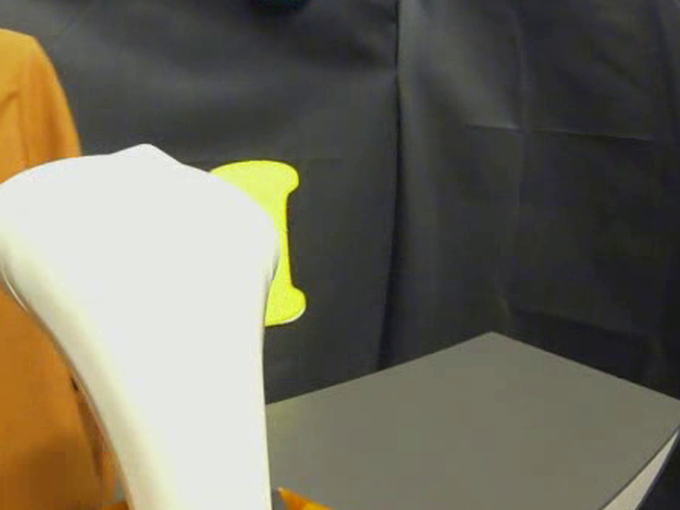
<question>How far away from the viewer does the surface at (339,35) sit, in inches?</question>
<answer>Somewhere near 34.9 in.</answer>
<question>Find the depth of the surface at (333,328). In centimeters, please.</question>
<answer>99.1 cm or so.</answer>
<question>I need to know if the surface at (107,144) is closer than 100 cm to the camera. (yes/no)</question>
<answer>Yes.</answer>
